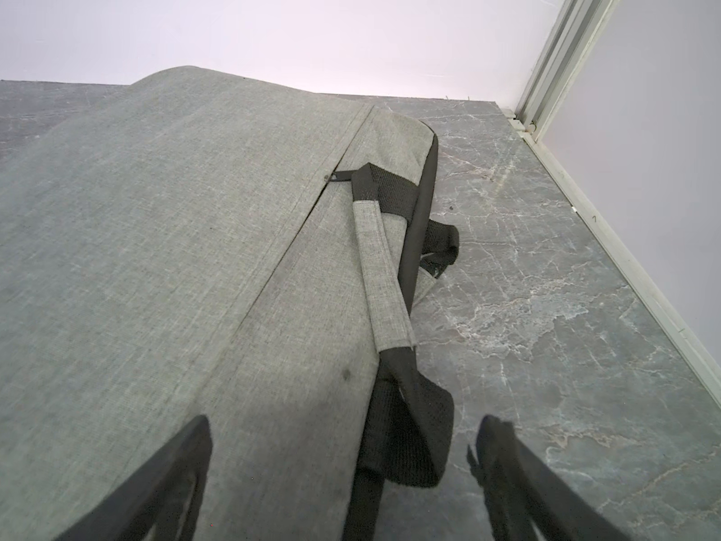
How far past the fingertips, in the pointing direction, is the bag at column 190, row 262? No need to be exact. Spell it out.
eight centimetres
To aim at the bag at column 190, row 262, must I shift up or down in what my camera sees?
up
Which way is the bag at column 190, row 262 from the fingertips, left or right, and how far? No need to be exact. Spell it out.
left eight centimetres
